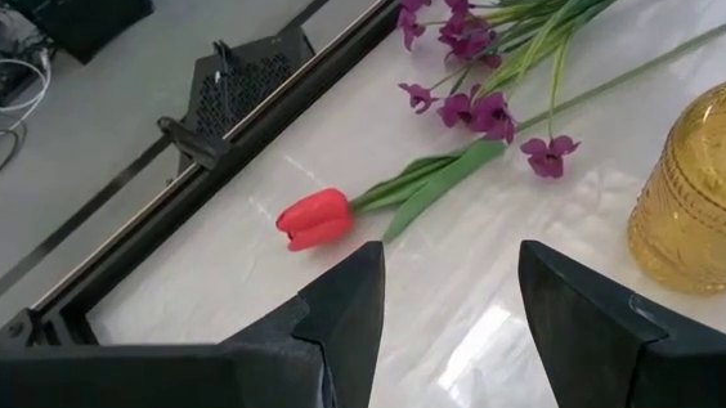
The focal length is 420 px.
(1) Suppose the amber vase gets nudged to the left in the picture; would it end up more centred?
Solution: Yes
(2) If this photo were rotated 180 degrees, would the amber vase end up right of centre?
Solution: No
